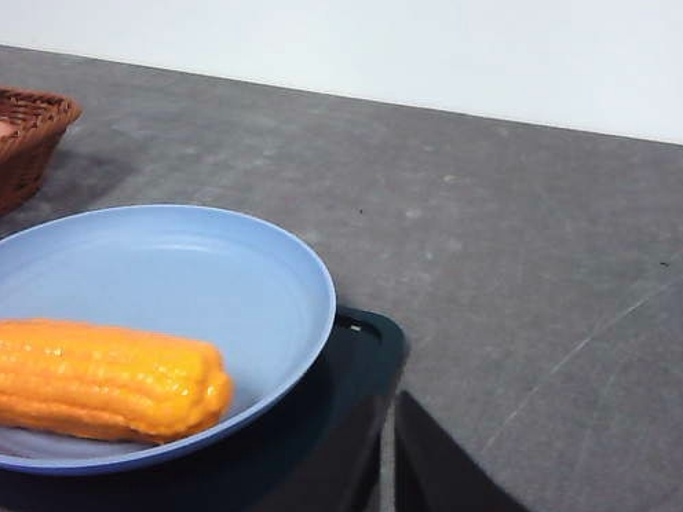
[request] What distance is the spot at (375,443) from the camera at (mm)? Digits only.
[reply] 100
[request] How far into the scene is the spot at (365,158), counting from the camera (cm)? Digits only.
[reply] 58.2
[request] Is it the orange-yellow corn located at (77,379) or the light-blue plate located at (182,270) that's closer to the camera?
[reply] orange-yellow corn
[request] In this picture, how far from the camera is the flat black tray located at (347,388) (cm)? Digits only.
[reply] 30.6
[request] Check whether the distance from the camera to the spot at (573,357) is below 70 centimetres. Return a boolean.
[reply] true
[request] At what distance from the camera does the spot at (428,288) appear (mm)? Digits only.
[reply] 396
